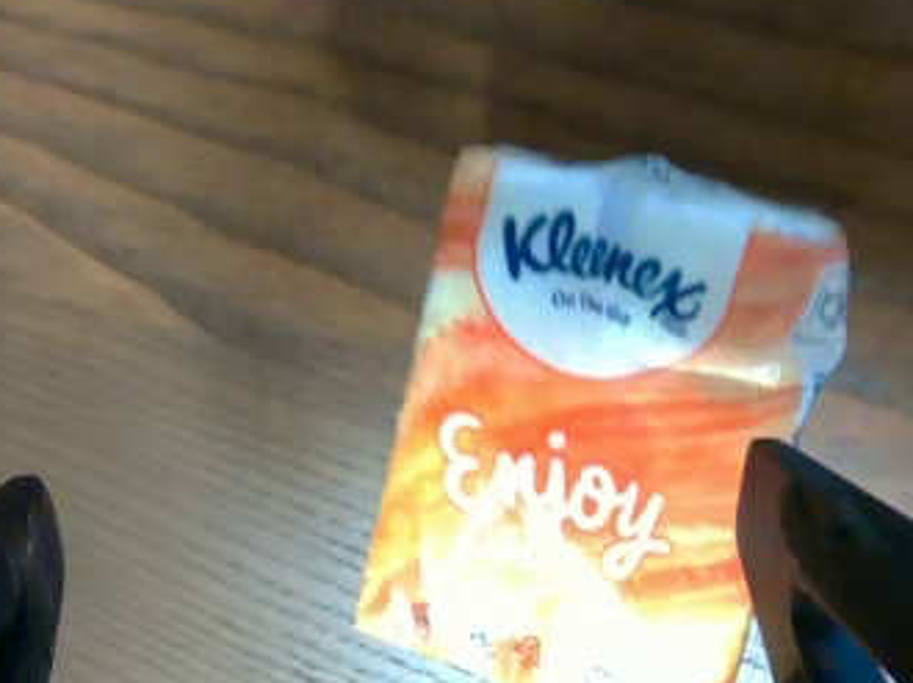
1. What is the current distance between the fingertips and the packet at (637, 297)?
Estimated at 4.8 centimeters.
